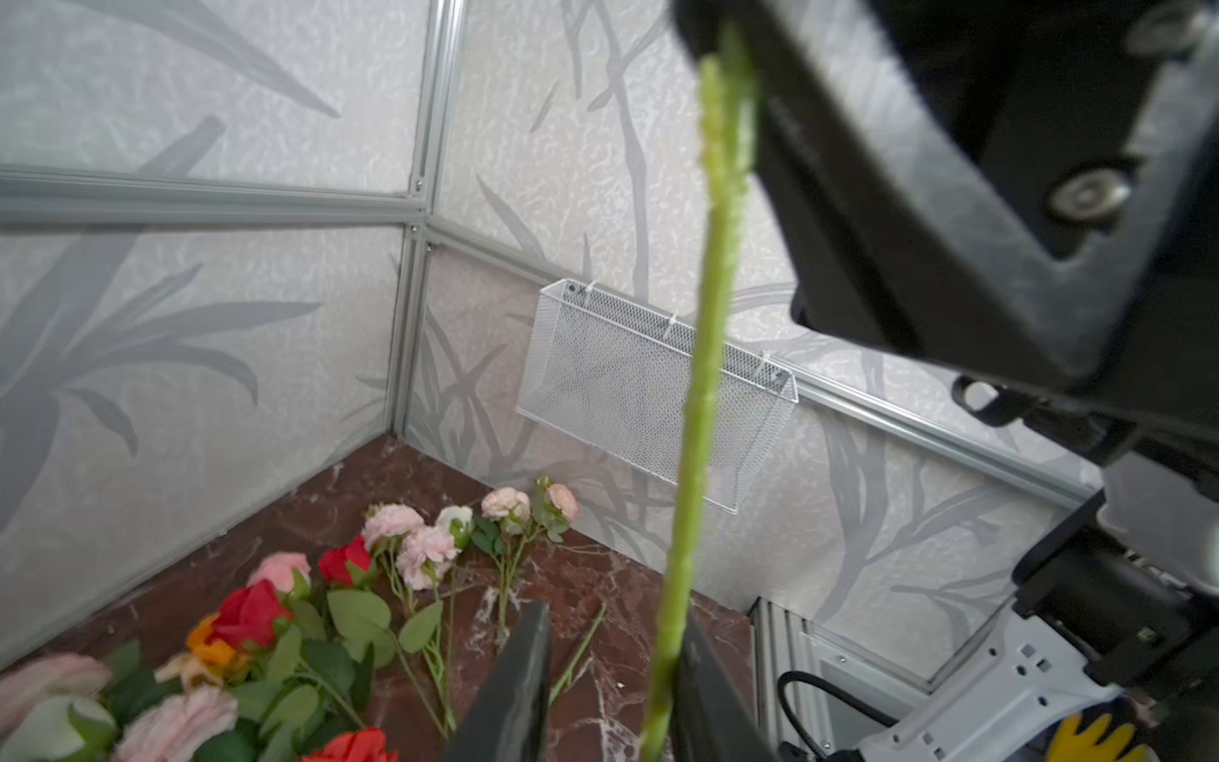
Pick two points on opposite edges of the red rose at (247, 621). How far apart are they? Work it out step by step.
Real size: about 5.8 cm
Edge pixels: (231, 594), (261, 645)
Size in pixels = sqrt((261 - 231)^2 + (645 - 594)^2) = 59 px
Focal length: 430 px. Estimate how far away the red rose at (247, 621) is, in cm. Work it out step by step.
Distance from the camera = focal length * real size / size in pixels = 430 * 5.8 / 59 = 42.3 cm
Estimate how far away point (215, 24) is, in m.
0.38
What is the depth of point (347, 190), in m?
0.55
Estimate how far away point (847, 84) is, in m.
0.05
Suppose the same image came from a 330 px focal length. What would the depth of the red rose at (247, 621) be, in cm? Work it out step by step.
Distance from the camera = focal length * real size / size in pixels = 330 * 5.8 / 59 = 32.4 cm
